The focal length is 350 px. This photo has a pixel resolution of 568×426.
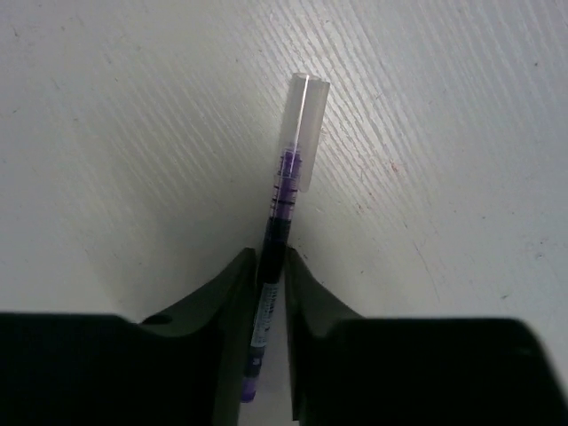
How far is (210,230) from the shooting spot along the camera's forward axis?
5.84 inches

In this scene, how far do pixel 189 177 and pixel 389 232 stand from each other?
0.087 metres

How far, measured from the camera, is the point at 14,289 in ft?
0.506

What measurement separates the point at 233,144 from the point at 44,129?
78mm

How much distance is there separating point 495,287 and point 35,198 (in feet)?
0.668

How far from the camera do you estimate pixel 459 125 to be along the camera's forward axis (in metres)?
0.140

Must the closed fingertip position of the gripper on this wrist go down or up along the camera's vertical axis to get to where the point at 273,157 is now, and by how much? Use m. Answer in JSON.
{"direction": "up", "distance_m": 0.041}

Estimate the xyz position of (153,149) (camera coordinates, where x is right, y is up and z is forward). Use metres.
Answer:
(-0.054, 0.028, 0.143)

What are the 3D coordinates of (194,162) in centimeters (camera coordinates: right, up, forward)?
(-3.7, 2.3, 14.3)

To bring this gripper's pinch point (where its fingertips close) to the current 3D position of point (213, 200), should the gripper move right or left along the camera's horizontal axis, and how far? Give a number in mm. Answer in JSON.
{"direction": "left", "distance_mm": 23}

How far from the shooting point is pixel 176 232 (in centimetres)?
14.9

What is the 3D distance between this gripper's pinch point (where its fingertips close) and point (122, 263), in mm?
64

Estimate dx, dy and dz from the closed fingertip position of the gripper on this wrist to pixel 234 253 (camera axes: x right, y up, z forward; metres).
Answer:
(-0.015, 0.001, 0.001)

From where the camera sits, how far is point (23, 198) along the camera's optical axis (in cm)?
14.7

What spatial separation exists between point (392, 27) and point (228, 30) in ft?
0.209

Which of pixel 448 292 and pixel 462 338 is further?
pixel 448 292

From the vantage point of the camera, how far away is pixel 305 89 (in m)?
0.138

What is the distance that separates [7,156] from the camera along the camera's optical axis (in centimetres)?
14.4

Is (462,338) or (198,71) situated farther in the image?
(198,71)

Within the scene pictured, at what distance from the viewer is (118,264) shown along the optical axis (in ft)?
0.498

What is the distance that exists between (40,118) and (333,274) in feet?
0.453

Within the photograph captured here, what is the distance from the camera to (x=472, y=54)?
0.443ft

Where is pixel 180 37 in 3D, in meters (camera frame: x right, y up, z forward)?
(-0.041, 0.071, 0.135)

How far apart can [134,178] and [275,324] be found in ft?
0.287
